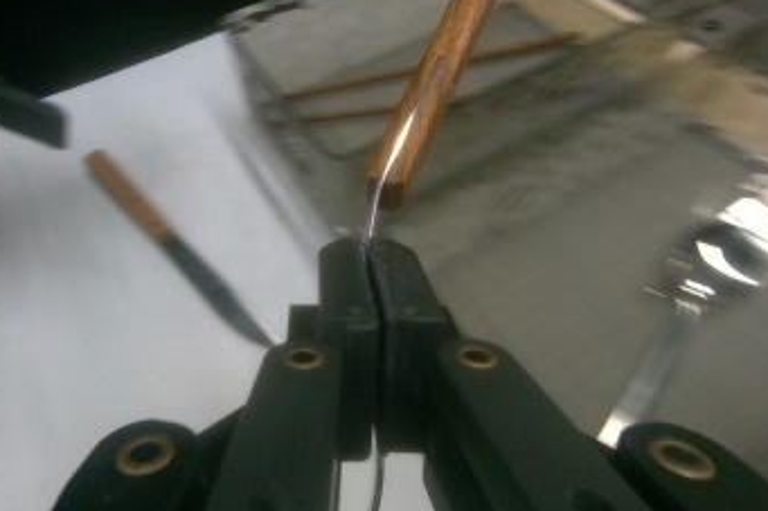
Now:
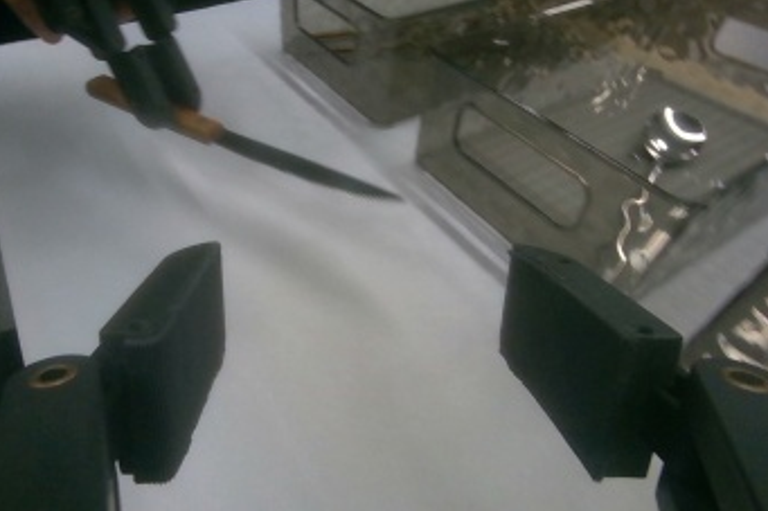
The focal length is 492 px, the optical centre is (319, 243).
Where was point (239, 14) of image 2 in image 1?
[208, 59]
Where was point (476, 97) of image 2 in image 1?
hidden
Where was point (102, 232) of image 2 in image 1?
[30, 414]
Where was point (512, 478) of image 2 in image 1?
out of view
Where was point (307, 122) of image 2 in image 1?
[264, 235]
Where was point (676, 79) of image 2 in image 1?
[738, 141]
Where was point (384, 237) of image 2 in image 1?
hidden
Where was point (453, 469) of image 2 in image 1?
out of view
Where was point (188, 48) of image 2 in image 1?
[146, 119]
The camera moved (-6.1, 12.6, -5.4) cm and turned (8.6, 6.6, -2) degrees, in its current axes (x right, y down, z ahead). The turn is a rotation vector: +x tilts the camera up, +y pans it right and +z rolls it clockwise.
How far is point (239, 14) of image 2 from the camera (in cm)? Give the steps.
In image 1: (208, 59)
Lens distortion: small
With the camera's turn undone = (208, 59) rotated by (-8.6, -6.6, 2) degrees = (158, 130)
Parallax in y = 130 - 14 = 116 px
Pixels from centre = 130 - 243 = -113 px
Depth = (focal length × move down - pixels from centre × move ahead) / parallax = (492 × 12.6 - (-113) × (-5.4)) / 116 = (6199.2 - 610.2) / 116 = 5589 / 116 = 48.2 cm
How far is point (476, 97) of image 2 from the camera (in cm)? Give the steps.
In image 1: hidden, so can't triangulate
Estimated depth ≈ 24.9 cm
